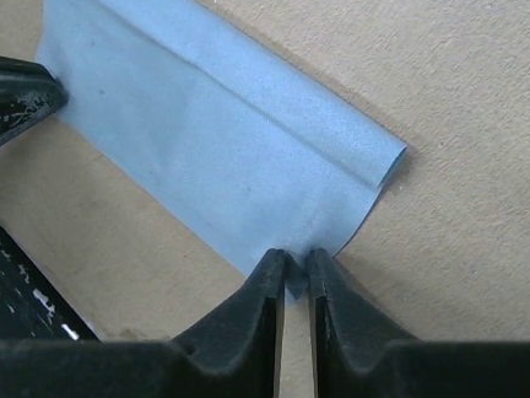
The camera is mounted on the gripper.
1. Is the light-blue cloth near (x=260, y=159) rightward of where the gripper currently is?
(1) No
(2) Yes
(1)
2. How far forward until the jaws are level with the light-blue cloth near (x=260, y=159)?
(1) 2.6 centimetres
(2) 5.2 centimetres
(1)
